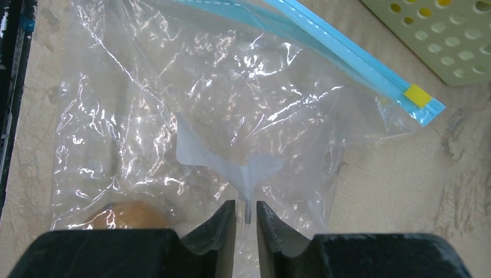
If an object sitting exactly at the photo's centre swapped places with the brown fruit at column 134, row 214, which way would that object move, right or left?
left

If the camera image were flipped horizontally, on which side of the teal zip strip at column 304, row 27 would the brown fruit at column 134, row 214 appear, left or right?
right

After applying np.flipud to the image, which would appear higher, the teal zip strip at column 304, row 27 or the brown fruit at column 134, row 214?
the brown fruit

